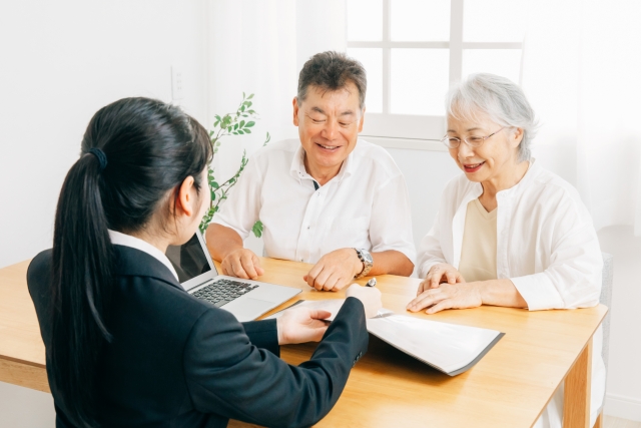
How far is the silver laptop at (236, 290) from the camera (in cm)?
173.5
